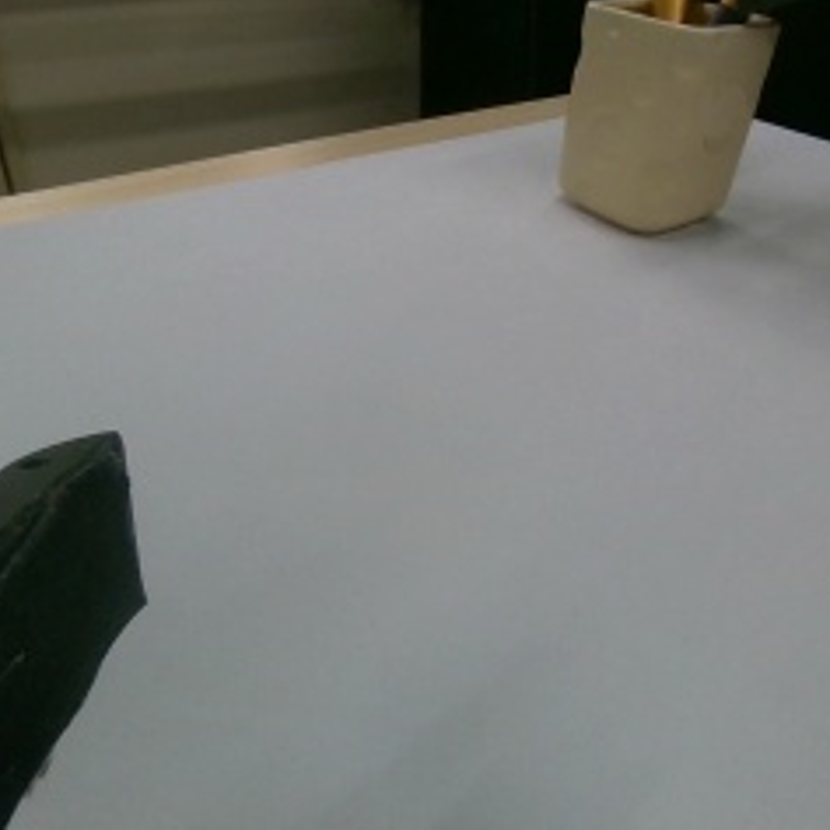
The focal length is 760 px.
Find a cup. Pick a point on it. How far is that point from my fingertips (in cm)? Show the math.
Where the fingertips would meet: at (482, 461), depth ≈ 11.4 cm
Cup: at (667, 85), depth ≈ 37.7 cm
Forward = object depth - fingertip depth = 37.7 - 11.4 = 26.3 cm
Right of the fingertips ≈ 11.4 cm
Down from the fingertips ≈ -16.9 cm
Straight-line distance = sqrt(forward^2 + right^2 + down^2) = sqrt(26.3^2 + 11.4^2 + (-16.9)^2) = 33.3 cm
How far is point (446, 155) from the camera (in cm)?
51.4
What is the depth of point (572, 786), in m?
0.173
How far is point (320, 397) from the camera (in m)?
0.285
